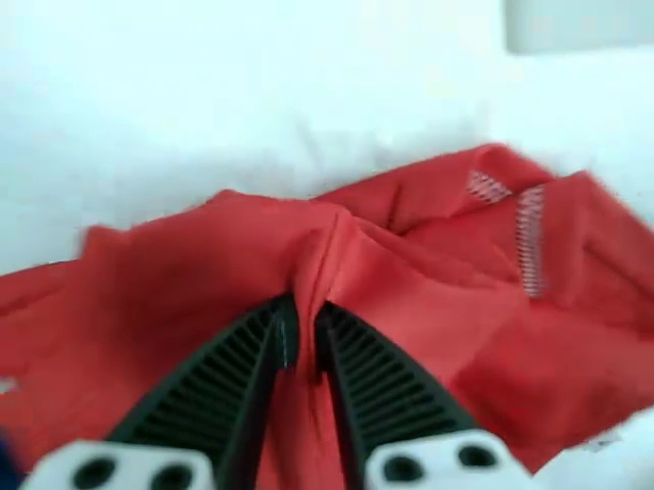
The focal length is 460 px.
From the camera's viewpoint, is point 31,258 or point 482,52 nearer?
point 482,52

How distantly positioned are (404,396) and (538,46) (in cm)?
9.9

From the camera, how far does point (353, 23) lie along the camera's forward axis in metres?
0.121

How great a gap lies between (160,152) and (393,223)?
0.073 metres

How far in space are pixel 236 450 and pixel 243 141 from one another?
87mm

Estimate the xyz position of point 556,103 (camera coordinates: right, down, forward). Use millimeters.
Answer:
(66, -41, 133)

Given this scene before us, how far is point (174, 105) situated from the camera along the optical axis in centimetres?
13.2

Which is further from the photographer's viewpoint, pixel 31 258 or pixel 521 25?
pixel 31 258

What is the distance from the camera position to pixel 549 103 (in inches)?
5.25

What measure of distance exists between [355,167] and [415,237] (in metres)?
0.028

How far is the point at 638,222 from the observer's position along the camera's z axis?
0.473 ft

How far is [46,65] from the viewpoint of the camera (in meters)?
0.126

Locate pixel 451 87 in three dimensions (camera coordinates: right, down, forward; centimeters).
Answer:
(3.5, -4.4, 13.0)

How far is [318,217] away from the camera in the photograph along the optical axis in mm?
135

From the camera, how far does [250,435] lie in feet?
0.308

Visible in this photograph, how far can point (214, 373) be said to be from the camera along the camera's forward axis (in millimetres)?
98

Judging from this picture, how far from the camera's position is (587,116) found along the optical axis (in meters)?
0.135

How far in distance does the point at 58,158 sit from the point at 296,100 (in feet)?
0.243

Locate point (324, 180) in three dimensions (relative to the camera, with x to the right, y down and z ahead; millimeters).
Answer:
(-1, -20, 144)

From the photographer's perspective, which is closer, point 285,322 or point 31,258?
point 285,322
